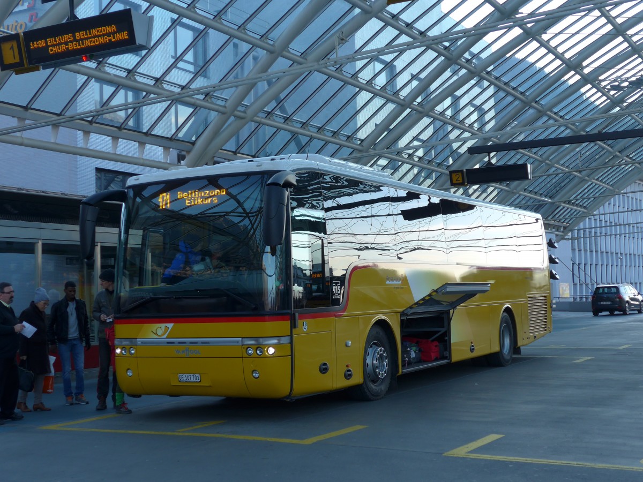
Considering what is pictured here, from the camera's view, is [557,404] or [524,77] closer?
[557,404]

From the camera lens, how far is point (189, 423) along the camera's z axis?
9547mm

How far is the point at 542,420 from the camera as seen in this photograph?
9039 mm

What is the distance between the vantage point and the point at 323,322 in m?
9.80

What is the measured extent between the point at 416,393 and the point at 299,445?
4.47 m

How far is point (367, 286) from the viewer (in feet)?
36.0

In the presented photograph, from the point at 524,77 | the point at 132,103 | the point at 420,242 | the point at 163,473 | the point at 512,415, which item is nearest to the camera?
the point at 163,473

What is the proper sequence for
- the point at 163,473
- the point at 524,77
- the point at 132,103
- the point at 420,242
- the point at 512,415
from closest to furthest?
the point at 163,473
the point at 512,415
the point at 420,242
the point at 132,103
the point at 524,77

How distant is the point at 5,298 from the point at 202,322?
2.72 meters

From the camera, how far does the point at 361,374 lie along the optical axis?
10.6m

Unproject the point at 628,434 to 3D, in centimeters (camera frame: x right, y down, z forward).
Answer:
(306, 193, 810)

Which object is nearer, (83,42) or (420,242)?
(83,42)

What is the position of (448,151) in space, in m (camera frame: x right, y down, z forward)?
(5.73, -4.04, 36.56)

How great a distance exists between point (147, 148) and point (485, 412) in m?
25.1

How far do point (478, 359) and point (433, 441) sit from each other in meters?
8.84

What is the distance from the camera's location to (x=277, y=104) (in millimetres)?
25609

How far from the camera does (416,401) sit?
35.7 ft

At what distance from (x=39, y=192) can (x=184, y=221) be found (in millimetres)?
5109

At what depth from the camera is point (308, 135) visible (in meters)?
27.6

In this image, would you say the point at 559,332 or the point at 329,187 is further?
the point at 559,332

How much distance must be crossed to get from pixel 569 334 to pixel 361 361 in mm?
16961

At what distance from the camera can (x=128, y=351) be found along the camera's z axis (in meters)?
9.84

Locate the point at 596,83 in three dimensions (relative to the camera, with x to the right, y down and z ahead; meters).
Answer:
(11.97, -6.85, 35.38)
